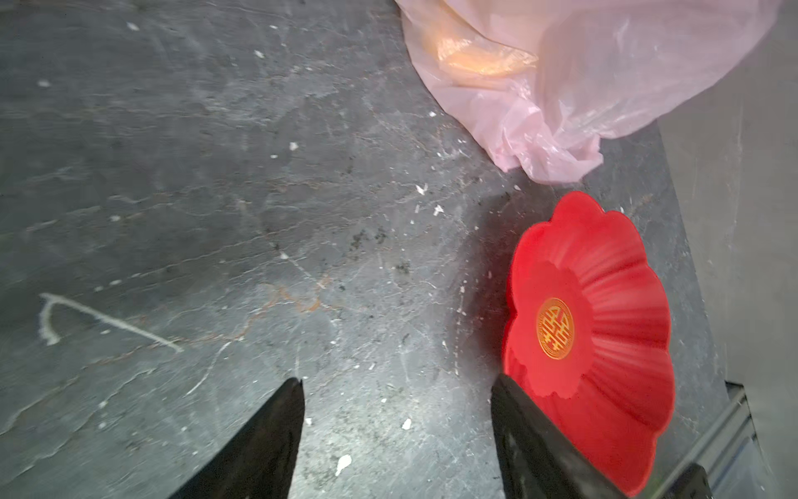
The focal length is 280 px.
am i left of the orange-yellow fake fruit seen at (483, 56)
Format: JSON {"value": true}
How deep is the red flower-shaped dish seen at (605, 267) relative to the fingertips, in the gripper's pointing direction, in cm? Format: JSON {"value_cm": 21.3}
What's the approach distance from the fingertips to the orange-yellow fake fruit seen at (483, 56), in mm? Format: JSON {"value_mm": 259}
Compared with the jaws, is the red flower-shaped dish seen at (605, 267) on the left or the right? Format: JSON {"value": "right"}
